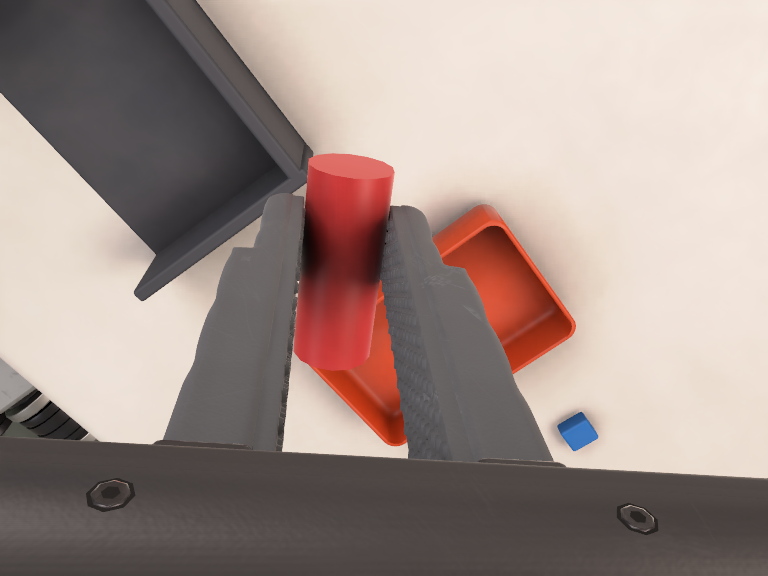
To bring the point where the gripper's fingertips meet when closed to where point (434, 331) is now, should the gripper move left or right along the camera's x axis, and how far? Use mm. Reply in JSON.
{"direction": "right", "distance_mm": 23}

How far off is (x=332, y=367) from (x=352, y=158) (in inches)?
2.61

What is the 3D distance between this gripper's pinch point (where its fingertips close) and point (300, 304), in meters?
0.03

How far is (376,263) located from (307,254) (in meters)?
0.02

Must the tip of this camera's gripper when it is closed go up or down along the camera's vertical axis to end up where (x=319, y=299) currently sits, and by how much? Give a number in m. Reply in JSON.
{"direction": "down", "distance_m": 0.020}

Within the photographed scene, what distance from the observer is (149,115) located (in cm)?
37.5

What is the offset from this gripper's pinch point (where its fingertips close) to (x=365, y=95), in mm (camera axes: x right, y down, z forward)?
(2, -95, 172)

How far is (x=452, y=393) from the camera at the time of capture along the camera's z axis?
0.375ft

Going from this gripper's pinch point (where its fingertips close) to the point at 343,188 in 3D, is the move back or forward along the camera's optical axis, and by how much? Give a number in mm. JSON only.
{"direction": "back", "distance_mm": 22}

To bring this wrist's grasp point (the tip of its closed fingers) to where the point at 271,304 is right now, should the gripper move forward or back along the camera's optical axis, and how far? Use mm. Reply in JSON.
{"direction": "back", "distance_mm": 74}

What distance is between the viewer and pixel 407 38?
36.8 cm

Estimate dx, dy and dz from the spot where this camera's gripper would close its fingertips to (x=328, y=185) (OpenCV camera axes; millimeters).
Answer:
(-3, -13, -21)

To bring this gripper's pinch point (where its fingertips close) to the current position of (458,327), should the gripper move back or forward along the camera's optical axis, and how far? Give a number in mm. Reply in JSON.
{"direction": "back", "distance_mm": 73}

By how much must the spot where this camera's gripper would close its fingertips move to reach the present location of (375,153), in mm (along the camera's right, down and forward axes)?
(8, -64, 187)

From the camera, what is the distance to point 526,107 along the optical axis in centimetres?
38.9

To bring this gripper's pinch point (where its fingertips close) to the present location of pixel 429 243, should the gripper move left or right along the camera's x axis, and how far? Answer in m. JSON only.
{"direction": "right", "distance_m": 0.025}

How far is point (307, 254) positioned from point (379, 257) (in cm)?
2.2

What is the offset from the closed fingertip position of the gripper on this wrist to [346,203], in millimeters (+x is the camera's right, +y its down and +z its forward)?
(2, -8, -20)

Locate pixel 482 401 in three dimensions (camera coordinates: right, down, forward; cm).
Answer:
(1.7, 1.9, 11.2)

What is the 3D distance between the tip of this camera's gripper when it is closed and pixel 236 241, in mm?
221
